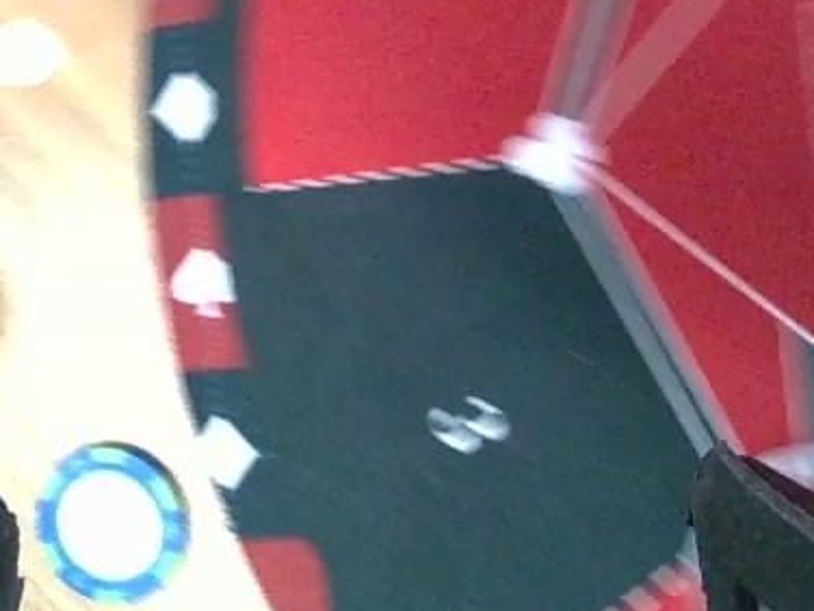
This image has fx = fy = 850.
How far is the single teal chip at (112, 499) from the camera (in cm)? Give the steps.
Actual span ≈ 4.0 cm
Edge pixels: (112, 443), (112, 601)
Span in the image = 601 - 443 = 158 px
Depth = focal length × actual span / span in the image = 850 × 4.0 / 158 = 21.5 cm
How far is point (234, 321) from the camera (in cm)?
20.5
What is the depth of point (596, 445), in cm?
18.8
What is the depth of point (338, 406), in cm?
20.0
